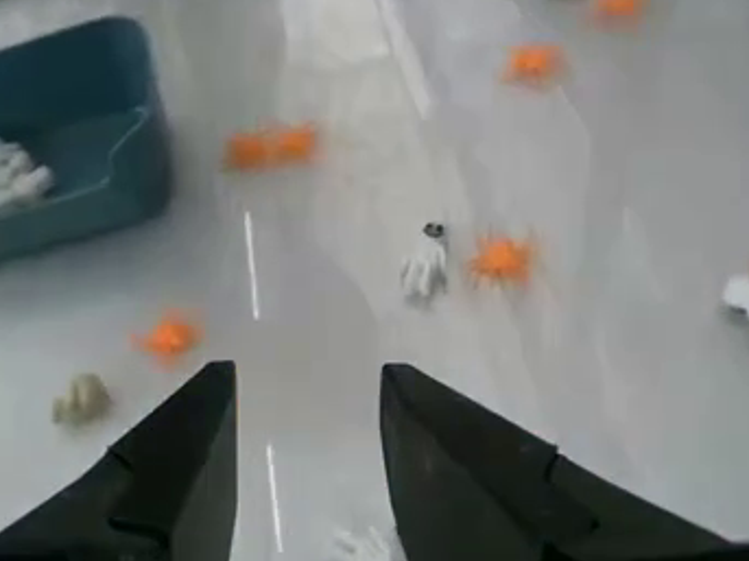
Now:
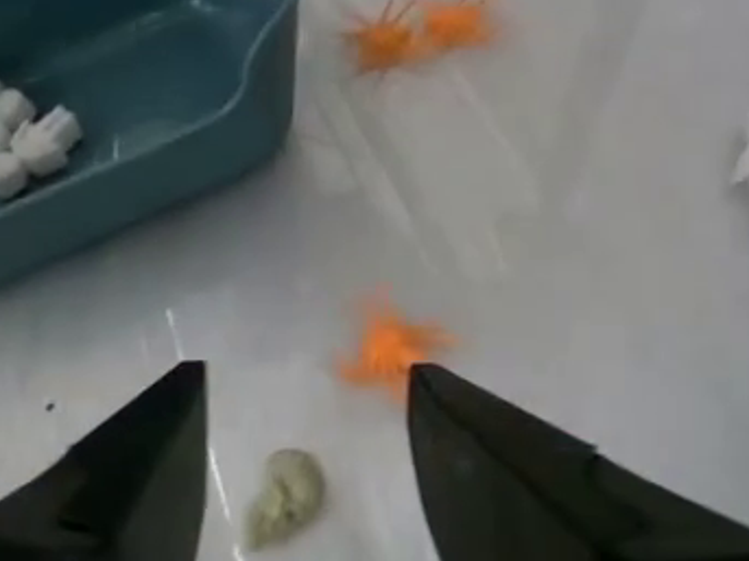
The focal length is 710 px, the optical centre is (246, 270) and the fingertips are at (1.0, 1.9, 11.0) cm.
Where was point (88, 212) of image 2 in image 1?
[28, 231]
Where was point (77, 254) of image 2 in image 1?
[28, 255]
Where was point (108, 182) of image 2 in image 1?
[38, 215]
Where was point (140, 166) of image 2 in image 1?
[56, 209]
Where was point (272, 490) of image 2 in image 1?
[69, 391]
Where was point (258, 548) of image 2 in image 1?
[56, 422]
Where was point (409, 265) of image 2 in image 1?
[202, 291]
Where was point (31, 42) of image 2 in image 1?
[48, 122]
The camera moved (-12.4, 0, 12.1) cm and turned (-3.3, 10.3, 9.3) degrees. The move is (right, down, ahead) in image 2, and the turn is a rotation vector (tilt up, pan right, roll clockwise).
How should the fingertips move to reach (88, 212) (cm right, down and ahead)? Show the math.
Match in image 1: (28, 231)
Lens distortion: small
Corrected for the turn = (28, 231) rotated by (3.3, -10.3, -9.3) degrees = (-129, 235)
Parallax in x = -129 − 88 = -217 px
Pixels from centre = -129 − 246 = -375 px
Depth = (focal length × move right − pixels from centre × move ahead) / parallax = (710 × (-12.4) − (-375) × 12.1) / (-217) = (-8804 − (-4537.5)) / (-217) = -4266.5 / (-217) = 19.7 cm
Right of the camera = (x − centre x) × depth / focal length = (88 − 246) × 19.7 / 710 = -4.4 cm
Down from the camera = (y − centre y) × depth / focal length = (212 − 270) × 19.7 / 710 = -1.6 cm
From the fingertips = (right, down, depth) − fingertips = (-4.4, -1.6, 19.7) − (1.0, 1.9, 11.0) = (-5.4, -3.5, 8.7) cm
Between the fingers? no
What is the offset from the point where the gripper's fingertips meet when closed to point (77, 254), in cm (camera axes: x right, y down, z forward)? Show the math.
Match in image 1: (28, 255)
Lens distortion: small
Corrected for the turn = (28, 255) rotated by (3.3, -10.3, -9.3) degrees = (-124, 261)
Parallax in x = -124 − 77 = -201 px
Pixels from centre = -124 − 246 = -370 px
Depth = (focal length × move right − pixels from centre × move ahead) / parallax = (710 × (-12.4) − (-370) × 12.1) / (-201) = (-8804 − (-4477)) / (-201) = -4327 / (-201) = 21.5 cm
Right of the camera = (x − centre x) × depth / focal length = (77 − 246) × 21.5 / 710 = -5.1 cm
Down from the camera = (y − centre y) × depth / focal length = (254 − 270) × 21.5 / 710 = -0.5 cm
From the fingertips = (right, down, depth) − fingertips = (-5.1, -0.5, 21.5) − (1.0, 1.9, 11.0) = (-6.1, -2.4, 10.5) cm
Between the fingers? no
